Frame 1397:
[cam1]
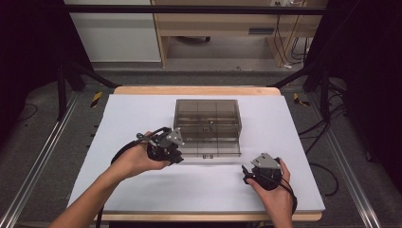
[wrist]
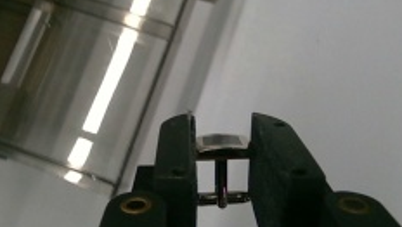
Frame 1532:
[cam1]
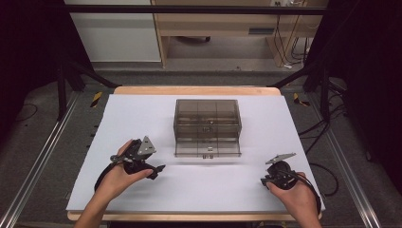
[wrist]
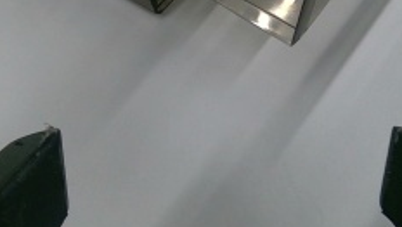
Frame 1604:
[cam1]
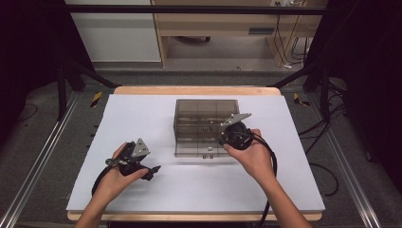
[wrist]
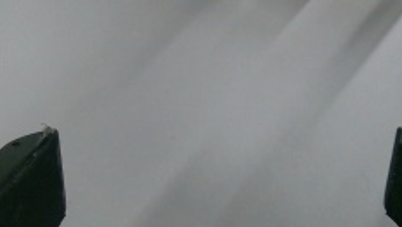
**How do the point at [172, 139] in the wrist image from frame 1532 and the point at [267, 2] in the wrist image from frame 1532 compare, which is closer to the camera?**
The point at [267, 2] in the wrist image from frame 1532

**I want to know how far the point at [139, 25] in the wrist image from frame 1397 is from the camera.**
0.220 meters

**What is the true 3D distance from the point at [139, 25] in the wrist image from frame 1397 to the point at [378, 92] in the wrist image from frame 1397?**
0.139 meters

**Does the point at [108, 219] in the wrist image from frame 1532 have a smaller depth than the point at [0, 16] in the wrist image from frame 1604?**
Yes

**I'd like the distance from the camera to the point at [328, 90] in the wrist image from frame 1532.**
0.165 meters

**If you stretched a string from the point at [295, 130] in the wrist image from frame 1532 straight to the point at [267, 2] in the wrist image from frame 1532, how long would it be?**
0.055 meters

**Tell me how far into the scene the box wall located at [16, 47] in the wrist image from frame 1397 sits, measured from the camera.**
0.182 meters

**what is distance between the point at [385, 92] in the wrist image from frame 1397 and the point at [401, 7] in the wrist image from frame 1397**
0.051 meters

